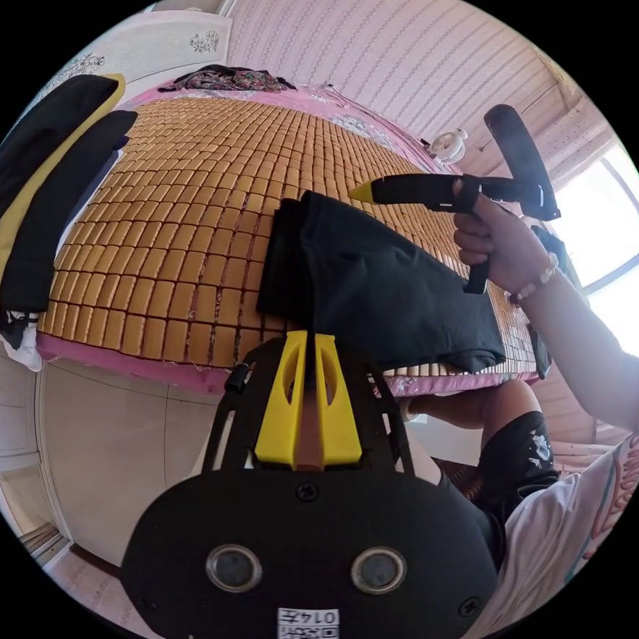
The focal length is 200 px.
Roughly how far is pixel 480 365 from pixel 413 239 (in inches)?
10.47

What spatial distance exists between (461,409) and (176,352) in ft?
2.366

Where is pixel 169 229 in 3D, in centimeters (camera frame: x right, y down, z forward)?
(-17.0, -10.6, 18.2)

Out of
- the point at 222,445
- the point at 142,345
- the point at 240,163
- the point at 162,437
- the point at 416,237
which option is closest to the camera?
the point at 222,445

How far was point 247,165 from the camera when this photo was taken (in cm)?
26.2

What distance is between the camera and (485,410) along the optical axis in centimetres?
42.0

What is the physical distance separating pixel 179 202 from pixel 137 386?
23.01 inches

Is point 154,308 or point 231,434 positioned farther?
point 154,308

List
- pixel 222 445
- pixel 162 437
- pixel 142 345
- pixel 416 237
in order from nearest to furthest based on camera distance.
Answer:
pixel 222 445
pixel 142 345
pixel 416 237
pixel 162 437

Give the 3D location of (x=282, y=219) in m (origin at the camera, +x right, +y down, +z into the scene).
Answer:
(-0.044, -0.122, 0.230)

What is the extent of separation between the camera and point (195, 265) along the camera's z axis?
181mm

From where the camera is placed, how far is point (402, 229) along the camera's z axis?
352 mm

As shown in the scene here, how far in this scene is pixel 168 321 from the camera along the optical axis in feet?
0.517

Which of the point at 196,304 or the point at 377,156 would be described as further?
the point at 377,156

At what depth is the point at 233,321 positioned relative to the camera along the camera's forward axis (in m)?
0.178

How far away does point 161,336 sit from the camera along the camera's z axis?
0.492 feet

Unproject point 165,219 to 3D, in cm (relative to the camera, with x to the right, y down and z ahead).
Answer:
(-18.2, -12.2, 18.4)

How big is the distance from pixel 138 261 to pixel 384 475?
0.260m

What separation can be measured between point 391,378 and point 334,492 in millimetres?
212

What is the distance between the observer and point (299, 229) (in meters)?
0.222

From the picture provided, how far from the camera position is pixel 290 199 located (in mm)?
244

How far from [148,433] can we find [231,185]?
0.690 metres

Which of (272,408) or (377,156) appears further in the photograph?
(377,156)
